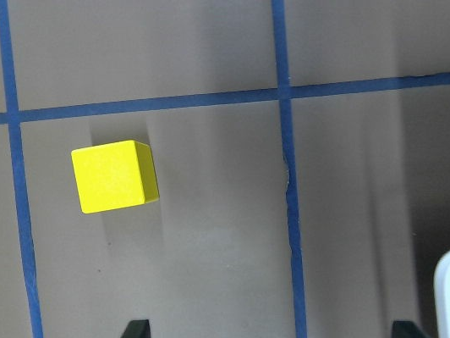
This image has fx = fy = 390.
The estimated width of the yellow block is 0.06m.
